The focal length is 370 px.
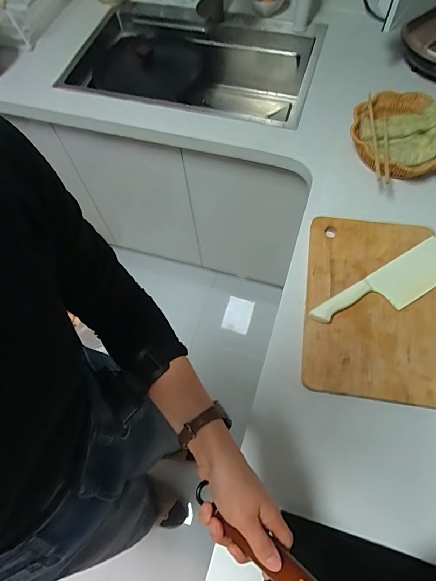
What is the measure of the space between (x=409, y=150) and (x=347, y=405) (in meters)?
0.597

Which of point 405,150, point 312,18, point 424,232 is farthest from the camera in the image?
point 312,18

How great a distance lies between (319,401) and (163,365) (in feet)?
1.061

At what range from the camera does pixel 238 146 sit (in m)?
0.920

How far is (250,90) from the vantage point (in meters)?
1.286

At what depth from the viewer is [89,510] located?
479mm

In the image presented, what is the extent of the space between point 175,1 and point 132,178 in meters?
0.588

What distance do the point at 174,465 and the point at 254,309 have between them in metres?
0.755

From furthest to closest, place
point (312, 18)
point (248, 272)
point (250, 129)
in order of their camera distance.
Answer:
point (248, 272) > point (312, 18) > point (250, 129)

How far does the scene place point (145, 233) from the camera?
1695mm

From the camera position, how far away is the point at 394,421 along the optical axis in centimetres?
60.2

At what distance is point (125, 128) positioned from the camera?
1.030 meters

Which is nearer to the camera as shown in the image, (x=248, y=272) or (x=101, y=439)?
(x=101, y=439)

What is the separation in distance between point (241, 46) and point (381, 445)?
1250 millimetres

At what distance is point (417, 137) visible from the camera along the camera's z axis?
863mm

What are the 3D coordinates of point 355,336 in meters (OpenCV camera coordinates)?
(0.244, 0.081, 0.657)

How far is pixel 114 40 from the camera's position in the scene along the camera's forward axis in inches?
44.96

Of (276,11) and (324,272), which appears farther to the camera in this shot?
(276,11)

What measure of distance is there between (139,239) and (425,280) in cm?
131.2

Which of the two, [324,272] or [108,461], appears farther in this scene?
[324,272]

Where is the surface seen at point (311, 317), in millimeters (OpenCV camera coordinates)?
(168, 48, 666)

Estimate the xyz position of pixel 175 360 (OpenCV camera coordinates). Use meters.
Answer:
(-0.049, 0.081, 0.432)

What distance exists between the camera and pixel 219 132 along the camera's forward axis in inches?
36.56
